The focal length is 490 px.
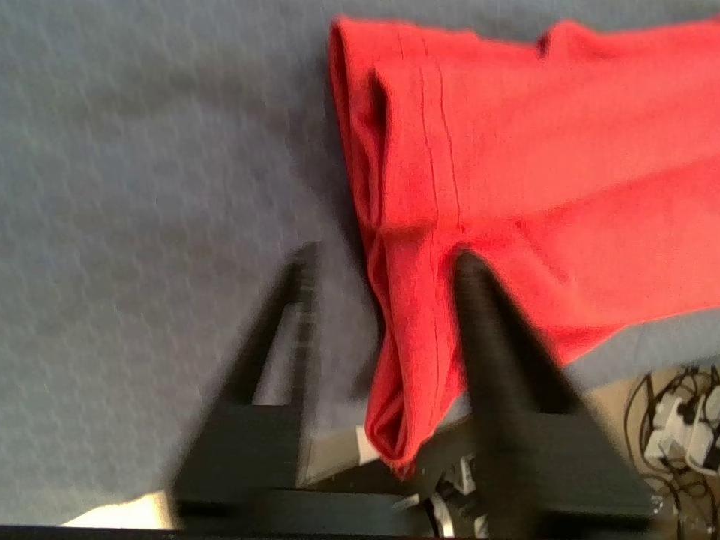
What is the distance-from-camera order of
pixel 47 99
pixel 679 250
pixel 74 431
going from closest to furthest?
1. pixel 47 99
2. pixel 74 431
3. pixel 679 250

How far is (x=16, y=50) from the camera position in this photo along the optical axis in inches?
4.39

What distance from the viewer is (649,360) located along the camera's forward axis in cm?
27.6

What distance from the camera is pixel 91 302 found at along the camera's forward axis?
0.128m

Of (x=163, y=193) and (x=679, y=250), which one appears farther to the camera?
(x=679, y=250)

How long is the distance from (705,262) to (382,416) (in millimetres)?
180

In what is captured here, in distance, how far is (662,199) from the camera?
0.219 meters

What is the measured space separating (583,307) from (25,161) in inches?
7.24

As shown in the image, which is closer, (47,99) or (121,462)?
(47,99)

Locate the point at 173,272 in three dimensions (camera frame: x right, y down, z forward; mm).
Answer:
(-52, 1, 135)

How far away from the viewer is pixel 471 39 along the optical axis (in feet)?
0.496

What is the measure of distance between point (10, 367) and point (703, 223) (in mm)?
276

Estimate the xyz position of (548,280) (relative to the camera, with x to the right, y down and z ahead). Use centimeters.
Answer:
(6.5, 0.4, 17.0)

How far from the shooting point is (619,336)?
0.247 metres

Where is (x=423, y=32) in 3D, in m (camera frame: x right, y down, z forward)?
(0.018, -0.068, 0.142)

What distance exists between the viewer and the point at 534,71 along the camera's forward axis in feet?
0.466

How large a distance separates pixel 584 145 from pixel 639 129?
0.100 feet

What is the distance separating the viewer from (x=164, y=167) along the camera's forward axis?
5.08 inches

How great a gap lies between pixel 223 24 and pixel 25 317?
0.307 feet

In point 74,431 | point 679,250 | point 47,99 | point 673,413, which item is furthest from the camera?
point 673,413

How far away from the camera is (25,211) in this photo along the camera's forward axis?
116 millimetres

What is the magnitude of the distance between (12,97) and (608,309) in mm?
210
